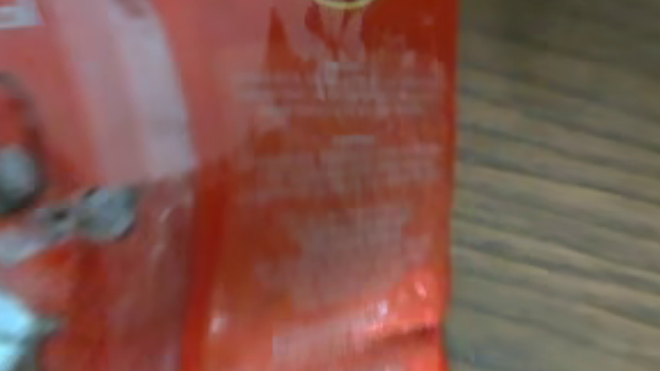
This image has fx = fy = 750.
From the lens, the surface at (489, 273) is about 6.0in away.
In this image, the depth of the surface at (24, 303) is roughly 5.4in.
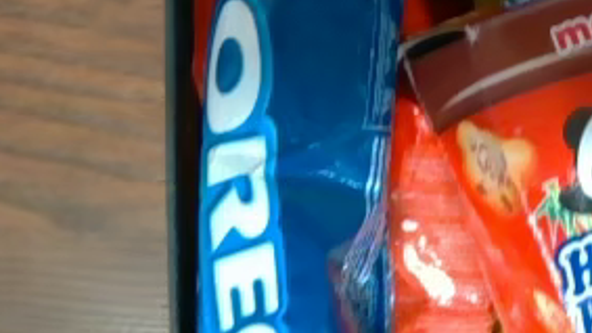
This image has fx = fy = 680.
From the lens, the surface at (141, 172) is about 9.6in away.
In this image, the depth of the surface at (103, 304) is roughly 9.8in.
